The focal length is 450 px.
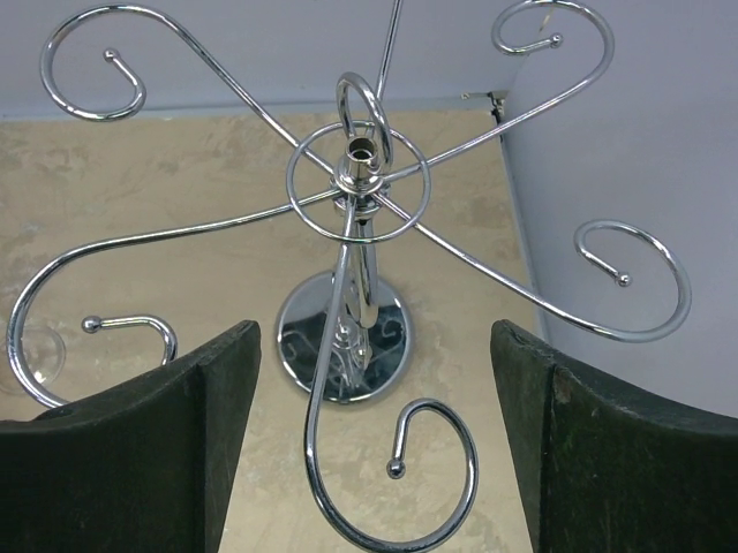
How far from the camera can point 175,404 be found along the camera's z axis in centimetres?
8.8

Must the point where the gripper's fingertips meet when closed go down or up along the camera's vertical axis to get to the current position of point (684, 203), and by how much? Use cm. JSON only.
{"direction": "up", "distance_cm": 7.5}

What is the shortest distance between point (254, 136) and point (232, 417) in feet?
1.61

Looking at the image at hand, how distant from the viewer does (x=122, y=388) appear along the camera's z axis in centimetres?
9.5

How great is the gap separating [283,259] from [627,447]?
1.510ft

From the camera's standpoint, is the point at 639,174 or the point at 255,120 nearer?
the point at 639,174

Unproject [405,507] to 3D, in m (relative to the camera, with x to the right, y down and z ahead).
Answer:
(0.028, 0.217, 0.435)

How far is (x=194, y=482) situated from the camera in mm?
96

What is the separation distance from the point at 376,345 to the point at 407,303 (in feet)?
0.20

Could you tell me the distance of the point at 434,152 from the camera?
0.56m

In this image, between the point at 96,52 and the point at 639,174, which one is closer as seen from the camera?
the point at 639,174

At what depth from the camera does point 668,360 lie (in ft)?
1.17

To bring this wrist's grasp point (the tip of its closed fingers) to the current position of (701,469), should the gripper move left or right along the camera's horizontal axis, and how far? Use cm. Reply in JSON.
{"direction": "right", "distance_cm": 4.0}

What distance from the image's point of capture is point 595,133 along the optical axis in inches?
17.03

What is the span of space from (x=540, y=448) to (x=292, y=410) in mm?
380

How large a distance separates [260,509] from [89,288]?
0.29m

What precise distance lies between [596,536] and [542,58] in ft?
1.84

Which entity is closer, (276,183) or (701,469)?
(701,469)

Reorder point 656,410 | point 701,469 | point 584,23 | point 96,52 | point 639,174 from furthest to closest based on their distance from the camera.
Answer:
point 96,52 → point 584,23 → point 639,174 → point 656,410 → point 701,469

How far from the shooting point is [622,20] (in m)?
0.39

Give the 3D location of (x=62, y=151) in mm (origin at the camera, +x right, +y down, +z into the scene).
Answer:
(-368, -154, 524)

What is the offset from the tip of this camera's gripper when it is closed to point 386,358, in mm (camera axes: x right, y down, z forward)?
(11, 62, 314)

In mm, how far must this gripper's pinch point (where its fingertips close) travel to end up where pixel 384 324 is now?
327

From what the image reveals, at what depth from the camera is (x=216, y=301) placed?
0.48 m

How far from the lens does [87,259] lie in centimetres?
48.6

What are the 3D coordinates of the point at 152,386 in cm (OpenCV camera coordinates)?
(-4.7, 2.2, 9.4)

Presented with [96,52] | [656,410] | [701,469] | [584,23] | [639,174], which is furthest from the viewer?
[96,52]
